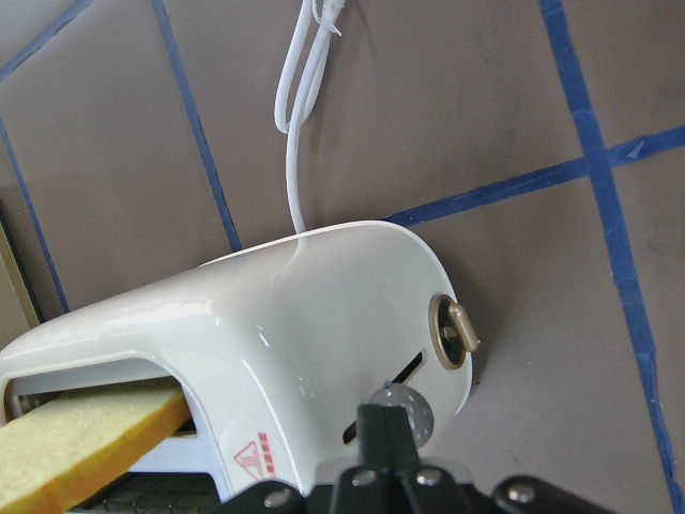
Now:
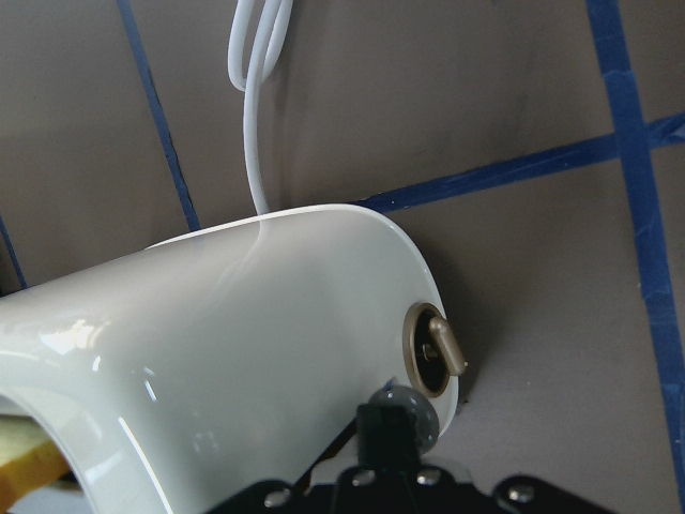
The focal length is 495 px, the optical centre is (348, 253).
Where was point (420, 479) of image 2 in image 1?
on the gripper
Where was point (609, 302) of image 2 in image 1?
[589, 289]
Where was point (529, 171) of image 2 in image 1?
[520, 189]
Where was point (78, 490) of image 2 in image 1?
[194, 434]
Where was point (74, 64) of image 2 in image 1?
[129, 114]
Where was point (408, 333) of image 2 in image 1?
[432, 318]
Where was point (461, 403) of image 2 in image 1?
[474, 383]
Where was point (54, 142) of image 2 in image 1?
[106, 181]
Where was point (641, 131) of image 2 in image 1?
[603, 154]
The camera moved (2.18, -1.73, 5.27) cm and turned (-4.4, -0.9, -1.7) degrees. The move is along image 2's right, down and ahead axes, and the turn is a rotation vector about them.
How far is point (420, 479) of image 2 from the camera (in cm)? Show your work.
In image 1: it moves with the camera, so can't triangulate
Depth by eye: about 11.2 cm
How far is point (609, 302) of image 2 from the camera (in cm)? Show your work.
In image 1: (589, 289)
Lens distortion: small
Without the rotation = (589, 289) rotated by (4.4, 0.9, 1.7) degrees = (597, 258)
Disparity in y = 258 - 302 = -44 px
Pixels from centre = 258 - 253 = 5 px
Depth = (focal length * move down - pixels from centre * move ahead) / disparity = (495 * (-1.73) - 5 * 5.27) / (-44) = (-856.35 - 26.35) / (-44) = -882.7 / (-44) = 20.1 cm
